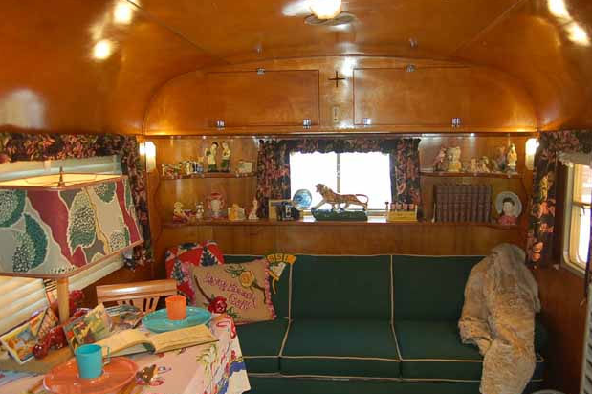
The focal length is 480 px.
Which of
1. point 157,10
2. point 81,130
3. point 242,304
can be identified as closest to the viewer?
point 157,10

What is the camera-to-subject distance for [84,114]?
2.77 m

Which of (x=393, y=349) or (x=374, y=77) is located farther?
(x=374, y=77)

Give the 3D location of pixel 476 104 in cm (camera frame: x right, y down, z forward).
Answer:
(133, -68, 351)

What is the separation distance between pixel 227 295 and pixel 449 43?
87.9 inches

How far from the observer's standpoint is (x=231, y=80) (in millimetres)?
3661

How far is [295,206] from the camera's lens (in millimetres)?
3736

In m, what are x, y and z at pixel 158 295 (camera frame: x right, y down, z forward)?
(-0.78, 0.56, 2.72)

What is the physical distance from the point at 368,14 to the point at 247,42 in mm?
870

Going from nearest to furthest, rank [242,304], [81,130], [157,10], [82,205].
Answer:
[82,205], [157,10], [81,130], [242,304]

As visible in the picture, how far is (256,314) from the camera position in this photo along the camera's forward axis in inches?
133

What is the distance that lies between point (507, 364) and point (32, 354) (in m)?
2.40

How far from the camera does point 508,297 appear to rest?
10.1ft

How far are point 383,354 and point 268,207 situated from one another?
144 cm

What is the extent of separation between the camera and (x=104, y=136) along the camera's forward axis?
9.79 feet

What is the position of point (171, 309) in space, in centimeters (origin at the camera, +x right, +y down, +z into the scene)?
(-51, 47, 197)

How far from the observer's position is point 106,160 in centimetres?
328

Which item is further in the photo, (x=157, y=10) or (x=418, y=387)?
(x=418, y=387)

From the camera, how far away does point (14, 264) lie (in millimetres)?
1425

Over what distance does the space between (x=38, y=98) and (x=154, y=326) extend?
49.3 inches

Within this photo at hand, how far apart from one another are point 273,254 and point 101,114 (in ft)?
5.19

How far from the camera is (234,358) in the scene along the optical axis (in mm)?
2012

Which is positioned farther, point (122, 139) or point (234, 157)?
point (234, 157)
